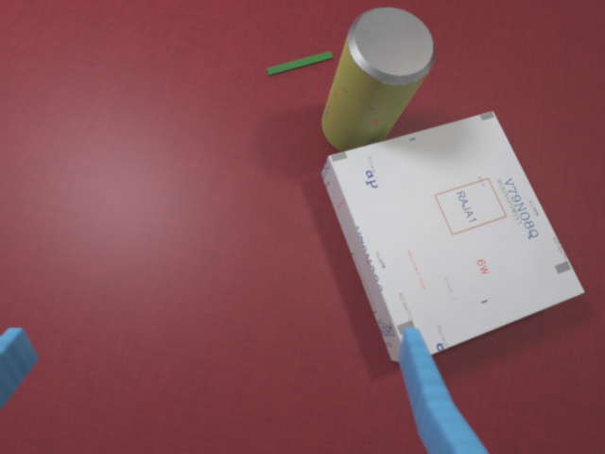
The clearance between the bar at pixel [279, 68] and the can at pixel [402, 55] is 49 mm.
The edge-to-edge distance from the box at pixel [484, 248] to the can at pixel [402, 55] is 6 mm.
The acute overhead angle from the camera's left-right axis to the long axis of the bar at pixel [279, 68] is 22 deg.
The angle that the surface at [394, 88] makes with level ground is 89 deg.
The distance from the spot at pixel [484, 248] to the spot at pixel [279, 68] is 264 mm.
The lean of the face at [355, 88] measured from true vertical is 0 deg.
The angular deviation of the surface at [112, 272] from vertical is 90 deg.
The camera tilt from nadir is 17 deg.
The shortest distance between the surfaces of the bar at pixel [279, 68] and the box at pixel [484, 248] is 118 mm.
